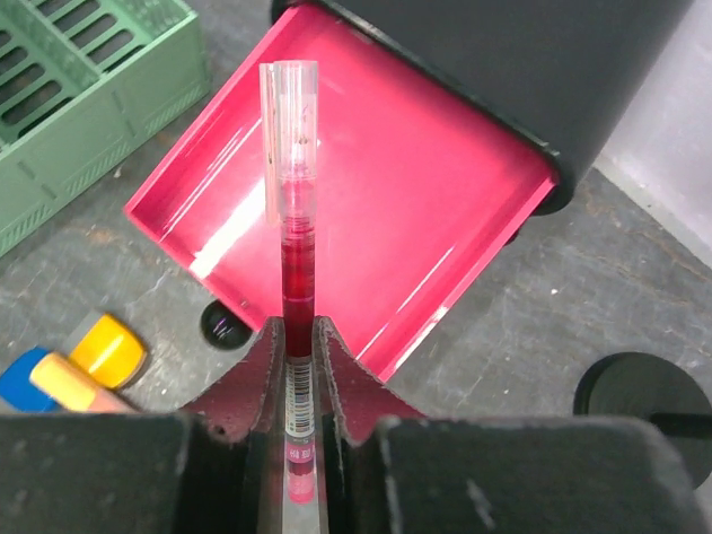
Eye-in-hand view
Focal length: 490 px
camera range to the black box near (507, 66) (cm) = 25.7
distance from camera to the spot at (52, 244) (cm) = 36.6
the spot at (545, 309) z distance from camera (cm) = 42.5
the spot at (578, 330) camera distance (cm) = 42.5
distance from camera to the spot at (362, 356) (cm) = 28.1
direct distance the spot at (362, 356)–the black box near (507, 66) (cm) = 17.2
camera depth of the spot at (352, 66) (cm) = 29.3
